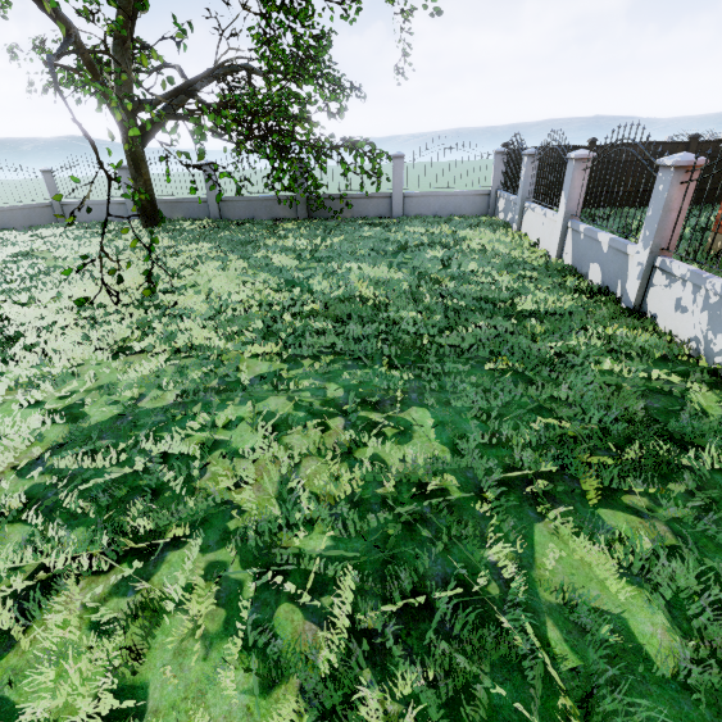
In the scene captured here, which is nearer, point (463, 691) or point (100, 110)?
point (463, 691)

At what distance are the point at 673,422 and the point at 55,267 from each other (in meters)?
13.5

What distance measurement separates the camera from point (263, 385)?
17.2 ft

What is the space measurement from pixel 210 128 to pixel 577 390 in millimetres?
13401

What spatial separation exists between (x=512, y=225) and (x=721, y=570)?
12.3 m

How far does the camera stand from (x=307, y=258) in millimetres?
10873

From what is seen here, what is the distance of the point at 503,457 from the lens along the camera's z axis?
3989mm

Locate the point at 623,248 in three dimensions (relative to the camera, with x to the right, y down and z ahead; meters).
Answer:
(4.51, -1.94, 7.28)

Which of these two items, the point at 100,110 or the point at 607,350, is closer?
the point at 607,350

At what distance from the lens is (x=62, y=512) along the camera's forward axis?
344cm

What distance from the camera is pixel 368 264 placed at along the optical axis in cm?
1019

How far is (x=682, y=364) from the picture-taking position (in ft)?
18.0

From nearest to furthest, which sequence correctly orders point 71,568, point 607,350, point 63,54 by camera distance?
point 71,568
point 607,350
point 63,54

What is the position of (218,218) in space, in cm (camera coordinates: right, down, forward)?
(-604, -601, 1711)

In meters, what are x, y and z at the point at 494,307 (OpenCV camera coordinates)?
(2.39, -0.97, 7.51)

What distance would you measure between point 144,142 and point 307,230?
683cm

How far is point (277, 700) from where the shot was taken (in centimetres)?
228

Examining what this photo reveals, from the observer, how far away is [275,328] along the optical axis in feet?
22.2

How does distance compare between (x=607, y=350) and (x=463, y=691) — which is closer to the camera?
(x=463, y=691)

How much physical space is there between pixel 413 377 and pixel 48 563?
4.04 m

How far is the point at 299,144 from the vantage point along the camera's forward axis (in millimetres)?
12993

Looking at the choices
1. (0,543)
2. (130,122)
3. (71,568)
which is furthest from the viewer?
(130,122)

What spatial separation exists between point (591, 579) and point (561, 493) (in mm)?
781
